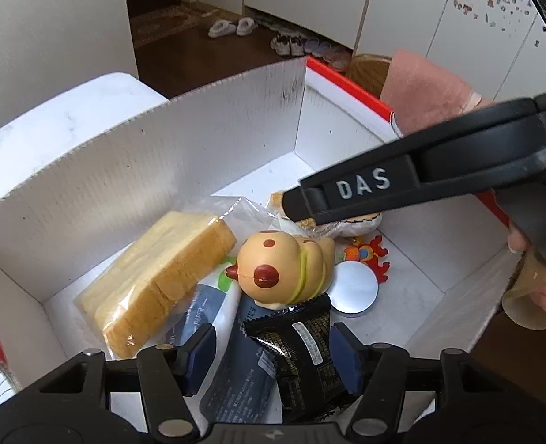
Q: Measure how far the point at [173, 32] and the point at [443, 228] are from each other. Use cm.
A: 249.8 centimeters
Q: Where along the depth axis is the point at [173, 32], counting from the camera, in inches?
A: 82.1 inches
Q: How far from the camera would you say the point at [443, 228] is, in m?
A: 0.215 meters
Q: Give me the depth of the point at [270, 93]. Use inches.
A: 9.7 inches
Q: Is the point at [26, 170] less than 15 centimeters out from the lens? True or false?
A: False
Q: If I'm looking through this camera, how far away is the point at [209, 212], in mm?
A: 206 millimeters
